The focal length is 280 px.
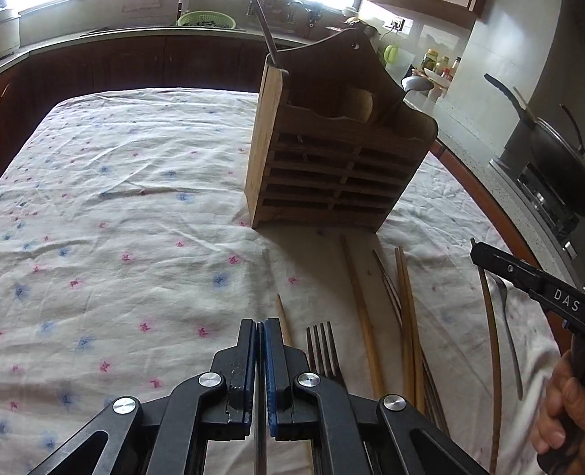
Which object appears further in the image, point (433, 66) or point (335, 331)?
point (433, 66)

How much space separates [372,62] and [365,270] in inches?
7.69

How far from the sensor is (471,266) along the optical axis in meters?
0.32

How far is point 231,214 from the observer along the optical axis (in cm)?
25.1

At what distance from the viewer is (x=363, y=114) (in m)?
0.19

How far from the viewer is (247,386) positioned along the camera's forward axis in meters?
0.07

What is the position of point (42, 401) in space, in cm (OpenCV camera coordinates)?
(-15.2, 10.1, 9.5)

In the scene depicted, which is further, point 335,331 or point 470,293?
point 470,293

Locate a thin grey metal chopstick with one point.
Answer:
[260,464]

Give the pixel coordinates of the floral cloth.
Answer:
[99,239]

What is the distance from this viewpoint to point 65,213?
194mm

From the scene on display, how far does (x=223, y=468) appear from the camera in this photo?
114 mm

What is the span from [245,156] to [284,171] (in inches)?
5.34

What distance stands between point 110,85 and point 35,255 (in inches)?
49.71

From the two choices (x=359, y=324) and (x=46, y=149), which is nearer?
(x=359, y=324)

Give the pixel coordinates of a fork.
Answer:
(322,352)

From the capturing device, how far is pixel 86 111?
33.1cm

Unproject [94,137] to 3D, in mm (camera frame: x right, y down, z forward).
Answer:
(-257, -141, 284)

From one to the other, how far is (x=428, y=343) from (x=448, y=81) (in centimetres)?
111.5

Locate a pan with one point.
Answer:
[558,154]

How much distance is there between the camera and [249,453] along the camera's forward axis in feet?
0.41

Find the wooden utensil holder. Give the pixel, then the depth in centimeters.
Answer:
(338, 177), 22.8 centimeters
